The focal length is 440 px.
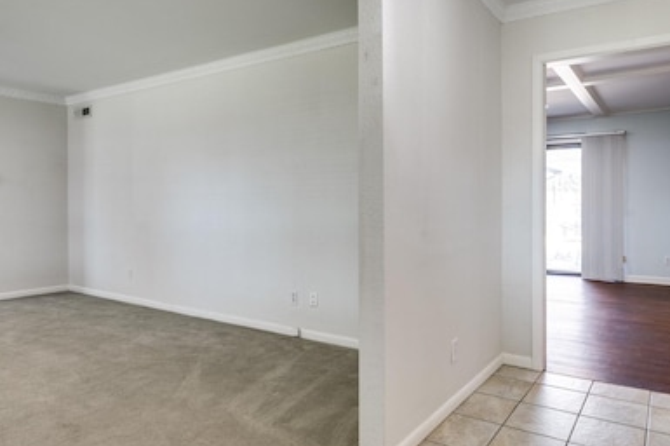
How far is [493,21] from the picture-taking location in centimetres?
284

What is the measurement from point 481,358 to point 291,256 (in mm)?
1933

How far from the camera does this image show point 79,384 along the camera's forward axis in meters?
3.22

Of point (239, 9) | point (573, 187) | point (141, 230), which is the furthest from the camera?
point (573, 187)

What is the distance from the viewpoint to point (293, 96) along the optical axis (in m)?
4.01

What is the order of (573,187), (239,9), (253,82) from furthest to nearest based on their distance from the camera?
(573,187), (253,82), (239,9)

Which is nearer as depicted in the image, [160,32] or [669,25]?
[669,25]

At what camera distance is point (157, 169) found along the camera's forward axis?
17.2 feet

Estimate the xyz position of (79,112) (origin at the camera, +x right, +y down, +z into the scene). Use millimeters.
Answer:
(-3242, -1456, 6321)

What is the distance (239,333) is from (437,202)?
2.61 meters

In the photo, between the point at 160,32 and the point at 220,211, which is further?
the point at 220,211

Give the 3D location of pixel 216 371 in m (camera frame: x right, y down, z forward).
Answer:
(-0.78, 1.03, 3.29)

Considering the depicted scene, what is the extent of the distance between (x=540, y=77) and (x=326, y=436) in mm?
2588

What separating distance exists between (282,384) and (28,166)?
5156 mm

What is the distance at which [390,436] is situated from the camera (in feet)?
6.42

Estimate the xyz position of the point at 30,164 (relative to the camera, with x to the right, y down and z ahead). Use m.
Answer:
(-3.80, -0.77, 6.34)

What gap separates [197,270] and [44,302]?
7.54 ft

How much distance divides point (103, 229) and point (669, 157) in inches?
308

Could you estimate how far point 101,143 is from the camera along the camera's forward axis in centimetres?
597

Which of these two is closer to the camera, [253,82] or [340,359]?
[340,359]

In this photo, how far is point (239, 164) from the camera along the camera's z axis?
443 cm

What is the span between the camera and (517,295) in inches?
117

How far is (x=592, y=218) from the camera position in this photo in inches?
255
